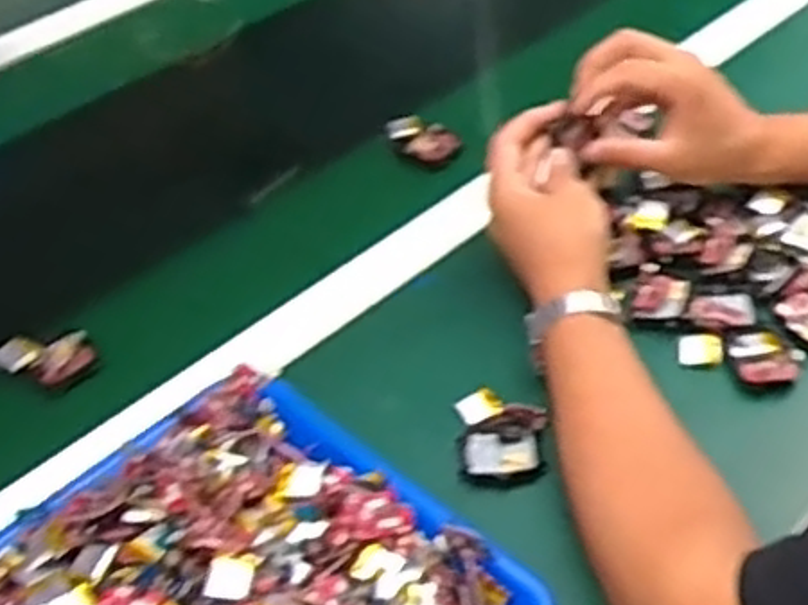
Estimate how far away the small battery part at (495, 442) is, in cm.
62.1
